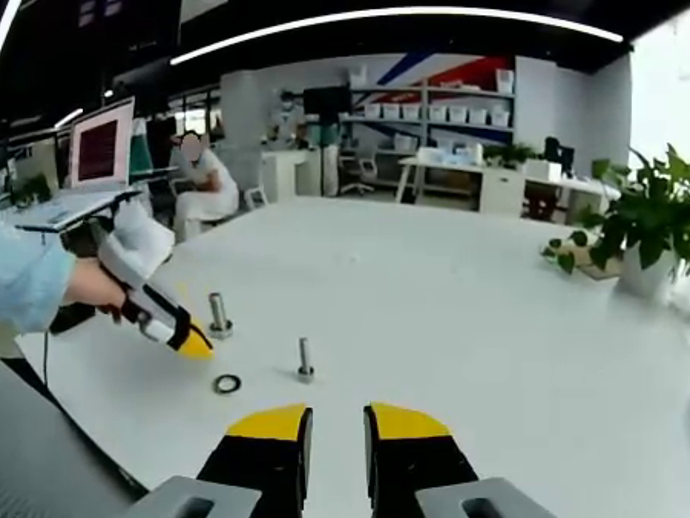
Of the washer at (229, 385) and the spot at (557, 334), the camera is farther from the spot at (557, 334).
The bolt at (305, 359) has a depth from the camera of 14 in.
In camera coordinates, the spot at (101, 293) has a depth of 10 in.
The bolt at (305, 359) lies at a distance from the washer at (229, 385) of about 4 in.
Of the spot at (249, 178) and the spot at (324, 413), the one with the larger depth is the spot at (249, 178).
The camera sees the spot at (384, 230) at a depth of 36 in.
